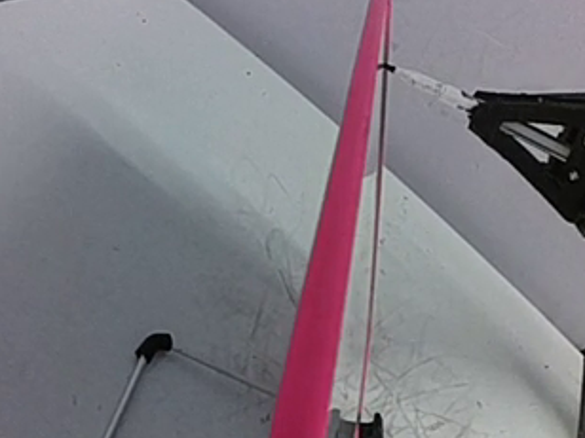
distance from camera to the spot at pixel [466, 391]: 53.1cm
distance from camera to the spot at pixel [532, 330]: 66.8cm
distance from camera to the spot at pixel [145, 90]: 57.2cm
